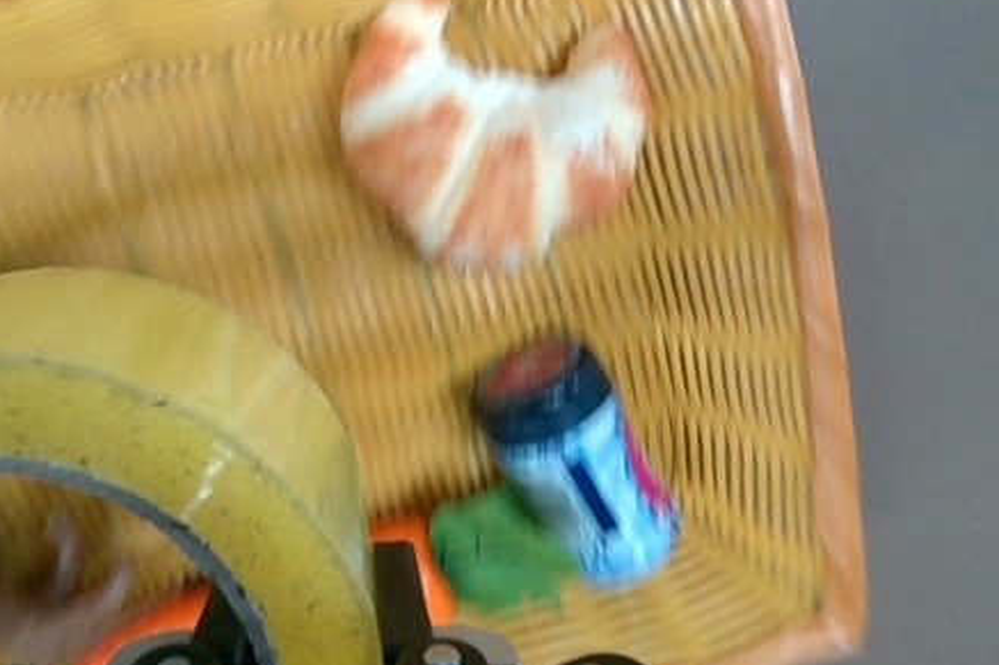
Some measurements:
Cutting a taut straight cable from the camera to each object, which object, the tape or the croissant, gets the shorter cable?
The tape
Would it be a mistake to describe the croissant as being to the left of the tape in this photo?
Yes
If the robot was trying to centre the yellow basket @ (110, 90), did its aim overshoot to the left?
No
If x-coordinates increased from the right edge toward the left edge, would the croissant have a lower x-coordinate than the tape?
Yes
